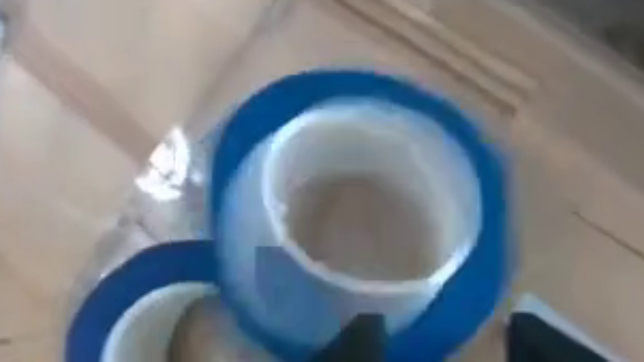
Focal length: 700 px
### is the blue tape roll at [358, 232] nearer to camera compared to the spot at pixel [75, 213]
Yep.

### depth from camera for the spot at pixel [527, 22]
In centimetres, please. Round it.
Around 17 centimetres.

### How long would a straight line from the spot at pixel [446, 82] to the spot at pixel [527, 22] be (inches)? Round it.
Around 1 inch.

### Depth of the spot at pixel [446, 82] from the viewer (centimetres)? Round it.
Around 17 centimetres.

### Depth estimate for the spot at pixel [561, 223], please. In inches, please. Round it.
Around 6 inches.

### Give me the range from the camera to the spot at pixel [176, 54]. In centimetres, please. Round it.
Around 19 centimetres.

